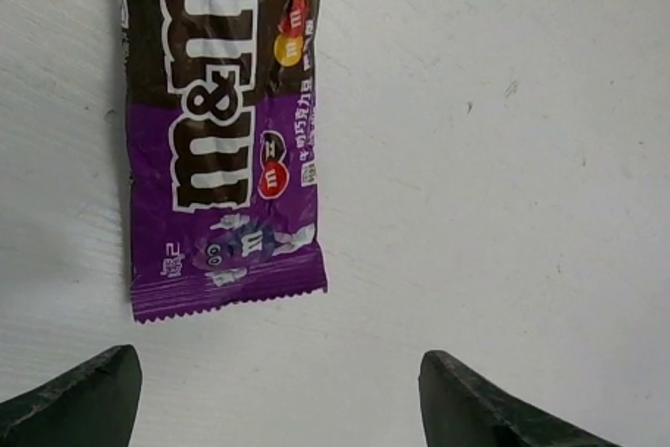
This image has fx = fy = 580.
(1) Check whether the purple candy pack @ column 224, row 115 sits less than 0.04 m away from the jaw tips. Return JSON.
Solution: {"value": false}
